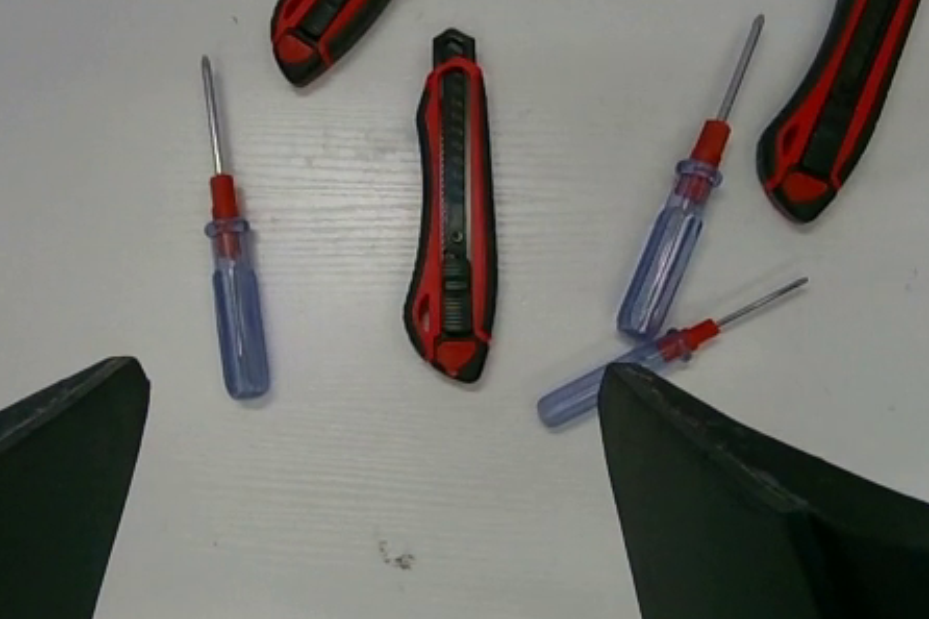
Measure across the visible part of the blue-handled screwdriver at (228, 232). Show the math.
Real size ≈ 16.3 cm
Edges: (206, 56), (249, 396)
Size in pixels = √((249 − 206)² + (396 − 56)²) = 343 px
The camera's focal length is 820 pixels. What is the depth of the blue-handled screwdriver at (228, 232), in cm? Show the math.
Distance from the camera = focal length × real size ÷ size in pixels = 820 × 16.3 ÷ 343 = 39.0 cm
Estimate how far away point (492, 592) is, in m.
0.346
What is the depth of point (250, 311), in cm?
36.5
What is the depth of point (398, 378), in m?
0.364
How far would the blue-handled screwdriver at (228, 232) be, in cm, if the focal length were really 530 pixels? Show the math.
Distance from the camera = focal length × real size ÷ size in pixels = 530 × 16.3 ÷ 343 = 25.2 cm
